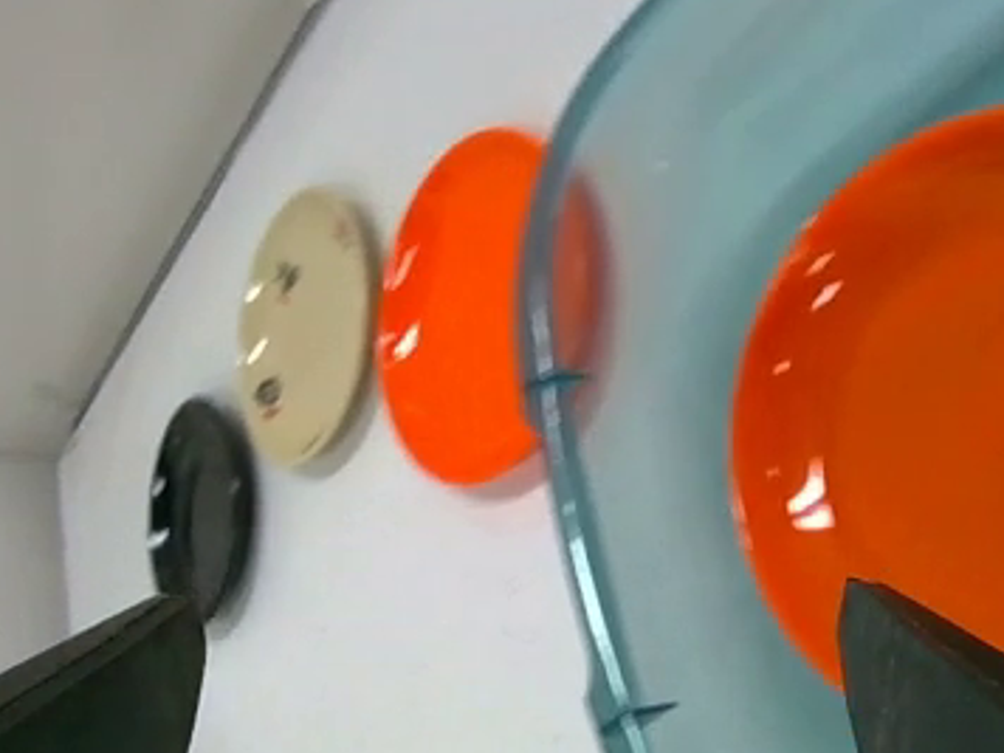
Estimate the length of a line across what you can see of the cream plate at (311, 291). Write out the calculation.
True size ≈ 14.9 cm
Opposite edges: (298, 464), (314, 191)
Size in the image = √((314 - 298)² + (464 - 191)²) = 273 px
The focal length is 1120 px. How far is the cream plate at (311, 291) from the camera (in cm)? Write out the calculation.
Depth = focal length · true size / size in the image = 1120 · 14.9 / 273 = 61.1 cm
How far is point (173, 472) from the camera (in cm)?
73.8
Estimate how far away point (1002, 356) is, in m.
0.255
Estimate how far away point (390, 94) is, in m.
0.570
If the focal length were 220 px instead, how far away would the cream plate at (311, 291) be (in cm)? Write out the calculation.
Depth = focal length · true size / size in the image = 220 · 14.9 / 273 = 12.0 cm
